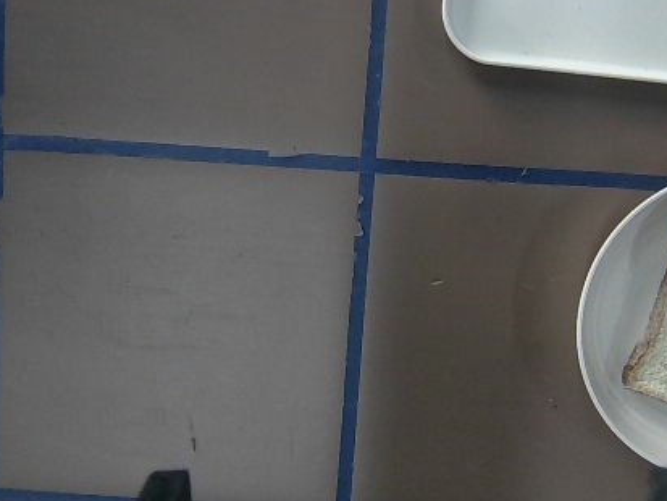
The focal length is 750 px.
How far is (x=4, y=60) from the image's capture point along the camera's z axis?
0.478 meters

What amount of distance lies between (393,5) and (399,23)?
0.012 meters

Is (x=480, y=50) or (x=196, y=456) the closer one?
(x=480, y=50)

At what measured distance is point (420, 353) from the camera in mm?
494

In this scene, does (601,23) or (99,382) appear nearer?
(601,23)

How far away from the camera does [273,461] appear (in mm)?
509

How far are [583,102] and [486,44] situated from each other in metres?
0.072

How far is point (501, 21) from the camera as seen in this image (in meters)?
0.461

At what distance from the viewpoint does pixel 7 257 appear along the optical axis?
1.628ft

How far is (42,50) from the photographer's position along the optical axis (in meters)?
0.476

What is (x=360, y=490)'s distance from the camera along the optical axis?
0.509m

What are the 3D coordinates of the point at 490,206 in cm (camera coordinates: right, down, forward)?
(10.1, -2.9, 47.9)

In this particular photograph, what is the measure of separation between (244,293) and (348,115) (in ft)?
0.439

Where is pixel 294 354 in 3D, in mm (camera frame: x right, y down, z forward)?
(-25, 69, 498)

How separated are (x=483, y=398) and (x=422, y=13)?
253 mm

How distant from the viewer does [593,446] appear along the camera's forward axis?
499mm

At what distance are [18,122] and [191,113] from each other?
111mm

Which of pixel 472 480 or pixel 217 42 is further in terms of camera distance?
pixel 472 480

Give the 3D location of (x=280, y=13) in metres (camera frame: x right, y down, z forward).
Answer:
(-0.034, -0.150, 0.467)

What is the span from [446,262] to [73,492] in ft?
0.967

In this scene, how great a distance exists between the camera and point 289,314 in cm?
49.4
